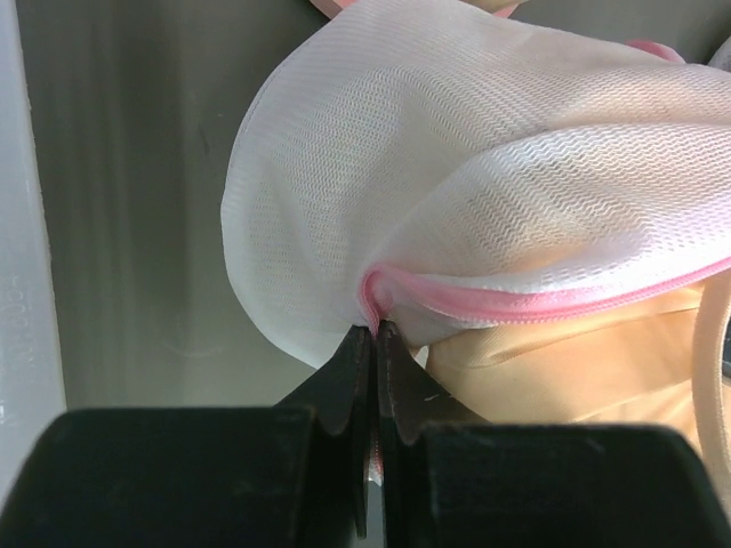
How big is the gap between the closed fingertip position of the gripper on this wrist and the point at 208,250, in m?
0.106

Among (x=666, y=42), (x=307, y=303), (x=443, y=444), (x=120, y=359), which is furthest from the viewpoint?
(x=666, y=42)

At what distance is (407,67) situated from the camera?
13.7 cm

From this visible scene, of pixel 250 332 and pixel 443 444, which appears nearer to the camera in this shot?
pixel 443 444

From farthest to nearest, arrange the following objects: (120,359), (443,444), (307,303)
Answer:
(120,359) > (307,303) > (443,444)

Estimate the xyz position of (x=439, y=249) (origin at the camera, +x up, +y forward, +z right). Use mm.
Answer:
(7, 117, 18)

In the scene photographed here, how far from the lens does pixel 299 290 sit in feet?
0.517

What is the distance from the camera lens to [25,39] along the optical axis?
163 mm

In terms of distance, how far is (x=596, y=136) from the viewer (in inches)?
4.25

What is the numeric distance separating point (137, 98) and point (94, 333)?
0.104m

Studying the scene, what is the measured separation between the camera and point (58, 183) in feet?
0.582

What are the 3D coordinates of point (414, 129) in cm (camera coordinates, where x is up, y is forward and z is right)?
(4.3, 13.2, 1.3)

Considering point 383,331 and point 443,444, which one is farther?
point 383,331

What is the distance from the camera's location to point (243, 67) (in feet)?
0.666

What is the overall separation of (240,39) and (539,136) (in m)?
0.153

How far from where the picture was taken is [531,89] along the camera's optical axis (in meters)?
0.120

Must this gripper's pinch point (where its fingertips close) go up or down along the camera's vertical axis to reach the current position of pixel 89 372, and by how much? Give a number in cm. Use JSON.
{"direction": "down", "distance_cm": 2.5}

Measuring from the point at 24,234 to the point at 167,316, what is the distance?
0.125 meters

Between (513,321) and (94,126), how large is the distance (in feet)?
0.584

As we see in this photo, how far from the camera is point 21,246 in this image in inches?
3.59

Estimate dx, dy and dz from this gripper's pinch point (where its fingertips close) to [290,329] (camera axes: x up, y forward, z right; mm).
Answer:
(-1, 17, -31)

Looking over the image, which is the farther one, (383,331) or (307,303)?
(307,303)

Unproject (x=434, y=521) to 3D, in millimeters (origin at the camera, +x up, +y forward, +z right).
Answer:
(-17, 30, 4)

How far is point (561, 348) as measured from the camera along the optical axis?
0.135 metres

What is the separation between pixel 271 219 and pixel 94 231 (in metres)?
0.087

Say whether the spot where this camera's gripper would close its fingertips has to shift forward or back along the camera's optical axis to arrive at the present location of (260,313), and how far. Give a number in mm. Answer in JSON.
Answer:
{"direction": "forward", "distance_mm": 23}
